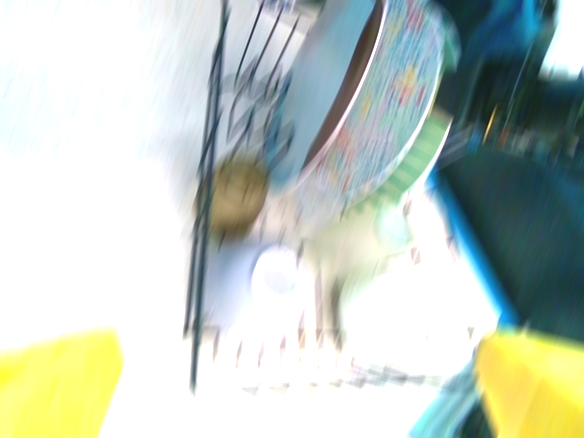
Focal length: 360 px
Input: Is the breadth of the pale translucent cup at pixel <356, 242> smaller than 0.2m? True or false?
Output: True
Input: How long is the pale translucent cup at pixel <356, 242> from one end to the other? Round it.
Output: 0.14m
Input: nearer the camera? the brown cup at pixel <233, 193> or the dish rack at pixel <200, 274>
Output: The dish rack
